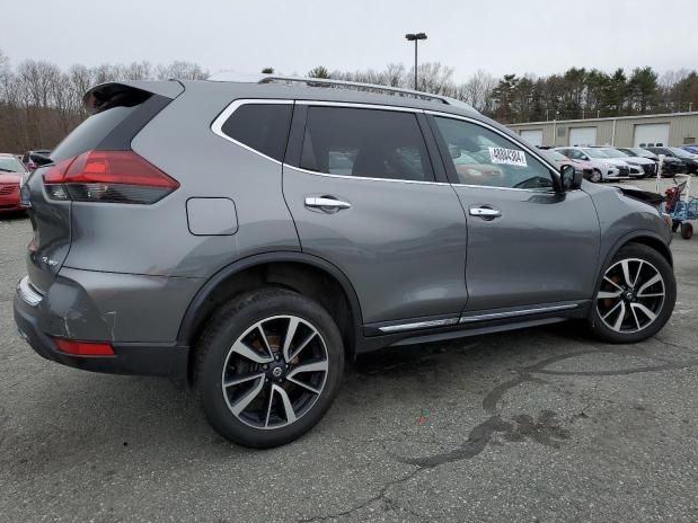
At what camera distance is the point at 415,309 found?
3.10m

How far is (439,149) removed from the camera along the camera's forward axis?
10.8ft

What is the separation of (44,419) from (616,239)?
12.7ft

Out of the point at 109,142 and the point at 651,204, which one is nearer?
the point at 109,142

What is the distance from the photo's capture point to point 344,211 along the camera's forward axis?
2817 mm

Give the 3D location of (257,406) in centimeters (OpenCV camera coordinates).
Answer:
(-47, 74, 280)

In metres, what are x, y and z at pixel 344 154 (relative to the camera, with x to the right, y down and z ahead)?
(-0.02, -0.57, 2.95)

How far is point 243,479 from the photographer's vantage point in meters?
2.51

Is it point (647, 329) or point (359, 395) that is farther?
point (647, 329)

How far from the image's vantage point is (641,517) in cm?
222

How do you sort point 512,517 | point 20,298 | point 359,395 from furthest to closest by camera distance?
point 359,395 → point 20,298 → point 512,517

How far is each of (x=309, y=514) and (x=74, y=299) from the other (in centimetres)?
135

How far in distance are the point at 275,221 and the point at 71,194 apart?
0.90 meters

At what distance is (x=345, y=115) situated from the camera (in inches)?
120

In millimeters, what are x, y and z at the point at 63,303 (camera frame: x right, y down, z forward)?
(-1238, 183, 2373)

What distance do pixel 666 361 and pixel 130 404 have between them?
3.60 metres

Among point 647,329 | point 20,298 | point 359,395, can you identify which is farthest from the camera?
point 647,329

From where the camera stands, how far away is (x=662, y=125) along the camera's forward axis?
172 feet

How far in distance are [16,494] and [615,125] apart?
60959 millimetres

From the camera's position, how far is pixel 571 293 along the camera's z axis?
377 cm

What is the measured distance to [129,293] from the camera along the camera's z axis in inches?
92.7

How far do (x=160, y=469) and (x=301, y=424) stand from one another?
0.70 metres

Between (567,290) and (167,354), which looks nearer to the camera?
(167,354)
